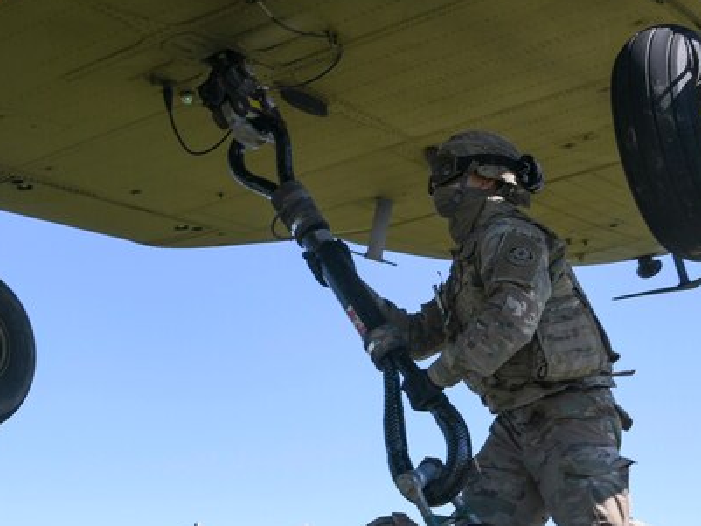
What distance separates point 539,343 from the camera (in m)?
5.40

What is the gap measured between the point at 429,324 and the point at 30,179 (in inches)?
98.7

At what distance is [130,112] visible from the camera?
672 centimetres

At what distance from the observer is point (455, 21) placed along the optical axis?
610cm

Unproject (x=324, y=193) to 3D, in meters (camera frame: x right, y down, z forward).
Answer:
(-0.14, -0.37, 7.96)

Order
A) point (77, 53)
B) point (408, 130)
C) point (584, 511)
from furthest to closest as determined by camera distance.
point (408, 130) → point (77, 53) → point (584, 511)

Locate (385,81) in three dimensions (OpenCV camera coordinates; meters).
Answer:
(0.15, -0.80, 6.65)

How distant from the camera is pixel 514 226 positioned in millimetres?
5424

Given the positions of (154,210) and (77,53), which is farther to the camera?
(154,210)

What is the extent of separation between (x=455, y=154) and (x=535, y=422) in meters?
1.06

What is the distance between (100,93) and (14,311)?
1.46 meters

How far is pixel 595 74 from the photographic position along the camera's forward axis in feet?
22.0

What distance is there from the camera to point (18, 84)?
6.31 metres

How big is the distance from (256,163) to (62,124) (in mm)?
1173

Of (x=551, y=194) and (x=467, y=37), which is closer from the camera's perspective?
(x=467, y=37)

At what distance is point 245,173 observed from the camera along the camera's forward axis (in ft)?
21.8

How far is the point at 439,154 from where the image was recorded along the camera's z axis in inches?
229

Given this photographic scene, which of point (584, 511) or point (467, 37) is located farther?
point (467, 37)

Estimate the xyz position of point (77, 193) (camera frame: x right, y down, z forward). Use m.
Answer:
(-1.39, -0.36, 7.64)

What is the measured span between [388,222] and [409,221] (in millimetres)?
344

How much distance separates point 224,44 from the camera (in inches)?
243

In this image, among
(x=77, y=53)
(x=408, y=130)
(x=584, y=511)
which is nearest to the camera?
(x=584, y=511)

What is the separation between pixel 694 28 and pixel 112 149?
8.93ft
